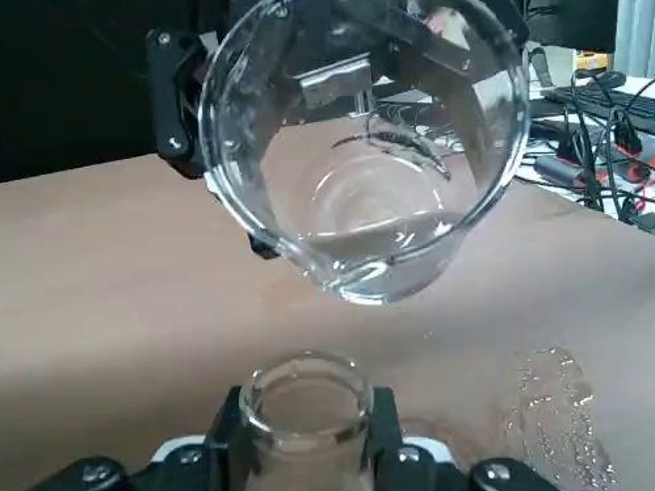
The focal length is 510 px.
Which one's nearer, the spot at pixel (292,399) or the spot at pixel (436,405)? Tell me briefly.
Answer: Closer: the spot at pixel (292,399)
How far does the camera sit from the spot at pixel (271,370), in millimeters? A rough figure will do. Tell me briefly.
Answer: Around 168 millimetres.
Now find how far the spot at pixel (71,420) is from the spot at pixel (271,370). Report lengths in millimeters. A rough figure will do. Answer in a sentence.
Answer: That's roughly 304 millimetres.
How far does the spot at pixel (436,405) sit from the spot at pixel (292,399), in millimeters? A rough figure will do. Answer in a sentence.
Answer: My estimate is 222 millimetres.
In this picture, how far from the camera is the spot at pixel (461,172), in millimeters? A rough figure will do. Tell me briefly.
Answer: 186 millimetres from the camera.
